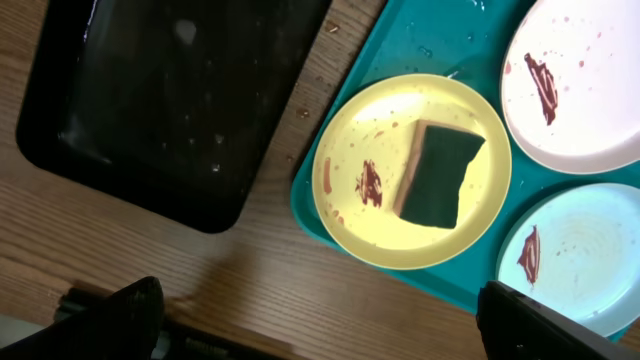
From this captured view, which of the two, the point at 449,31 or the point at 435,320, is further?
the point at 435,320

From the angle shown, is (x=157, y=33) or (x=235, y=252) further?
(x=235, y=252)

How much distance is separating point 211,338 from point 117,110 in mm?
251

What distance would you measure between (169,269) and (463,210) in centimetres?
31.0

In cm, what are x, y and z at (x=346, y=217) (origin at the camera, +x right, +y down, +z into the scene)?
(2.5, 3.7, 32.8)

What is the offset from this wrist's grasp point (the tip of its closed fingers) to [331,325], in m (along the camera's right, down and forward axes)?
(0.012, 0.129, 0.269)

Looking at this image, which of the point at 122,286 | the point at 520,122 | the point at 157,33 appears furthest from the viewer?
the point at 122,286

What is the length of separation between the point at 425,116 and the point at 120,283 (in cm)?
35.2

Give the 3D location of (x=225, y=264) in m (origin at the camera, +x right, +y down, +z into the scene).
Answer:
(-0.100, 0.087, 0.338)

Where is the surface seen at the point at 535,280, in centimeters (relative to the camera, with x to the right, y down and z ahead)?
(23.9, 11.1, 35.8)

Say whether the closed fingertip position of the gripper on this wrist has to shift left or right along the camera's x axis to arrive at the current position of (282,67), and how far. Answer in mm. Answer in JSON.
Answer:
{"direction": "left", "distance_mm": 34}

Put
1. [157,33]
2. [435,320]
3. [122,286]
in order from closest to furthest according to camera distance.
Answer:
[157,33]
[122,286]
[435,320]

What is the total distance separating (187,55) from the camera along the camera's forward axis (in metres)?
0.282

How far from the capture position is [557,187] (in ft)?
1.090

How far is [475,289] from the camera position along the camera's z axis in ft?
1.179

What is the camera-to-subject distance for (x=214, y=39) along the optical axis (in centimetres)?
28.0

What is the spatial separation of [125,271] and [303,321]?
195mm

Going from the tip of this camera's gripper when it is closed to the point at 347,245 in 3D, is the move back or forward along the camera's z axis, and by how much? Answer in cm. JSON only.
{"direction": "forward", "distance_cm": 22.4}

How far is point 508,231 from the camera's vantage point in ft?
1.122

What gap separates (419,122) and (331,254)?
160mm

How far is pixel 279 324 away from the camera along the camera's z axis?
14.19 inches

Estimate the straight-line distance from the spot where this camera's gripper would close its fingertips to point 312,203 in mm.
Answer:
226

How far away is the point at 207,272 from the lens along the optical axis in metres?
0.340

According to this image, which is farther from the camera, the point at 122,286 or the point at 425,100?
the point at 122,286

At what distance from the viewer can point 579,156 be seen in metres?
0.320

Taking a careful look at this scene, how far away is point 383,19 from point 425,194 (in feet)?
0.515

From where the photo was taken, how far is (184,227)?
32.6cm
